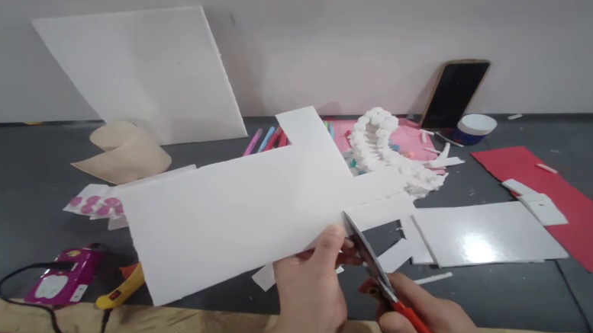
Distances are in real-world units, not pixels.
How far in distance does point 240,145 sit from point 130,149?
0.258 metres

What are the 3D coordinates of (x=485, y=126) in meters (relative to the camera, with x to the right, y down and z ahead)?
(0.361, -0.098, 0.492)

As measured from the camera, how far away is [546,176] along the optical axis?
0.453m

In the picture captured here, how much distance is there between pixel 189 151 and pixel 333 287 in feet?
1.821

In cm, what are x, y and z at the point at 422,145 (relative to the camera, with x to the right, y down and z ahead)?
(25.8, -5.6, 52.2)

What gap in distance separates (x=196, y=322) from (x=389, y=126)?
0.466m

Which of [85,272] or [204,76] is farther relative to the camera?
[204,76]

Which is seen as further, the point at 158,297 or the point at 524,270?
the point at 524,270

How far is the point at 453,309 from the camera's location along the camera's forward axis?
19.5 centimetres

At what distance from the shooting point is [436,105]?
522mm

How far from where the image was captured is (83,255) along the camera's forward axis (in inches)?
14.16

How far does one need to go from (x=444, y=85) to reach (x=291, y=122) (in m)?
0.398

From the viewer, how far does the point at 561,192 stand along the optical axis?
0.427 meters

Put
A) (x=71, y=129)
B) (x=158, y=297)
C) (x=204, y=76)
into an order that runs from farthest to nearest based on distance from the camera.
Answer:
(x=71, y=129)
(x=204, y=76)
(x=158, y=297)

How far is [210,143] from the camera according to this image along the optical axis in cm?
62.4

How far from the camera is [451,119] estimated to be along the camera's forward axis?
1.785 ft

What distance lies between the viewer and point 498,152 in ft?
1.640

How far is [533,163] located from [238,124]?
23.01 inches

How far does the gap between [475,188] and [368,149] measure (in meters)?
0.225

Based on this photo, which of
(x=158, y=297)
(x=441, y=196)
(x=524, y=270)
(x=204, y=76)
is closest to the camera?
(x=158, y=297)

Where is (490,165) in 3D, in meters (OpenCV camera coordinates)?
(0.367, 0.000, 0.477)

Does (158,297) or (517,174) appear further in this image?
(517,174)

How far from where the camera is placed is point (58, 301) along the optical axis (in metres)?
0.318
